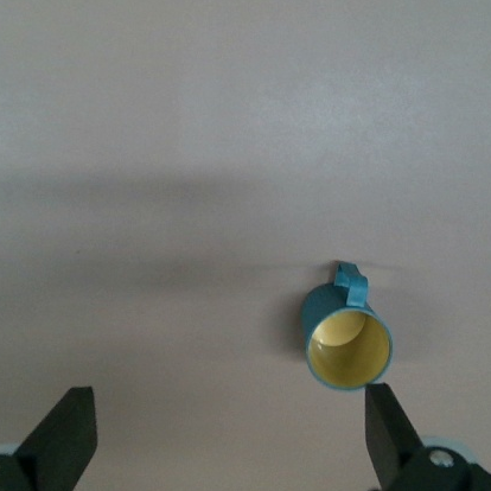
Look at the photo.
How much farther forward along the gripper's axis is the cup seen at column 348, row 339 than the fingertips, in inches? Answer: The cup seen at column 348, row 339 is 13.3 inches ahead.
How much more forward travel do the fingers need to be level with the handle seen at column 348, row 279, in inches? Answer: 10.4 inches.
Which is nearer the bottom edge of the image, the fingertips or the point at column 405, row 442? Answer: The point at column 405, row 442 is nearer the bottom of the image than the fingertips.
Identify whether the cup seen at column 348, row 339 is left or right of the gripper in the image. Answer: Going by the photo, right.
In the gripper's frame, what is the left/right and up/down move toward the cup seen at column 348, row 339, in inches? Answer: The sideways and vertical offset from the gripper's axis to the cup seen at column 348, row 339 is 4.3 inches to the right and 4.4 inches down.
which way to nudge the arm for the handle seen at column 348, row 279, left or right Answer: The handle seen at column 348, row 279? right.
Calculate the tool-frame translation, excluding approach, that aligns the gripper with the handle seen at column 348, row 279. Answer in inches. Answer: You'd move 3.7 inches to the right and 0.9 inches down.
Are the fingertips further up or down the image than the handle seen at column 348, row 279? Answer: The fingertips are further down in the image.
